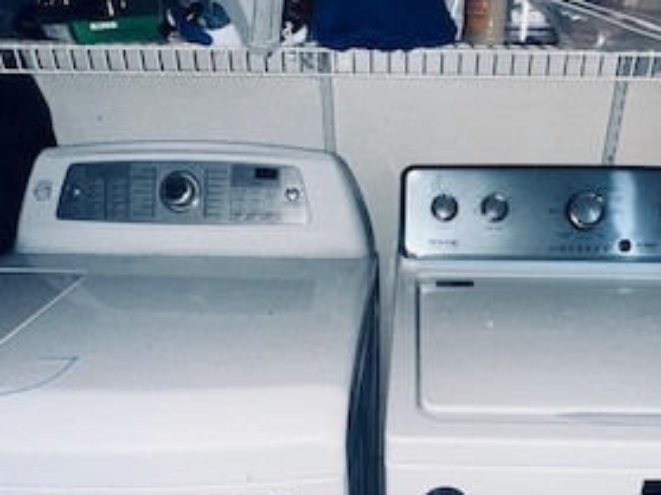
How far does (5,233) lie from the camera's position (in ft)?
4.80

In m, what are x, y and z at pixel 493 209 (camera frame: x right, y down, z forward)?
(0.34, -0.07, 1.31)

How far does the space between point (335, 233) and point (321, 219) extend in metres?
0.04

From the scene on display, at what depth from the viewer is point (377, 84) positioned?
158cm

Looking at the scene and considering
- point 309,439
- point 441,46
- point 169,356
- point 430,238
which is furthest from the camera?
point 430,238

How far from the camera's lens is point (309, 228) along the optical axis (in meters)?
1.33

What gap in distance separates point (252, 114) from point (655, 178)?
0.94 m

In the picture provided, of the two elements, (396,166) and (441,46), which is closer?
(441,46)

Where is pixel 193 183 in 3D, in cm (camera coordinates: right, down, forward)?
(-27, -12, 137)

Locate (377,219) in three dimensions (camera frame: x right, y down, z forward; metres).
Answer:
(0.14, -0.06, 1.72)

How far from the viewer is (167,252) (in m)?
1.36

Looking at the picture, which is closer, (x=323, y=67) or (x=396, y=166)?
(x=323, y=67)

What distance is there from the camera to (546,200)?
1.29m

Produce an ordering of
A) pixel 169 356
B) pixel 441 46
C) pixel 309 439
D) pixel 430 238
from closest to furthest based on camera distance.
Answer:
pixel 309 439 < pixel 169 356 < pixel 441 46 < pixel 430 238

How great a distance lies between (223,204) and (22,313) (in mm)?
445

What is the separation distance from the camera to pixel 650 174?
4.14ft

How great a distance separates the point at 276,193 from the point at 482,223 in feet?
1.41

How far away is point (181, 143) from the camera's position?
1.43 metres

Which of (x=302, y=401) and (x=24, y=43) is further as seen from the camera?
(x=24, y=43)

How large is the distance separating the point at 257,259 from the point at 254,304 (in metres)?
0.25

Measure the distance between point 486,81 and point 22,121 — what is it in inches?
41.5

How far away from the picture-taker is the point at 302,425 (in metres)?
0.75

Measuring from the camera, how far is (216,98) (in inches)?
64.7
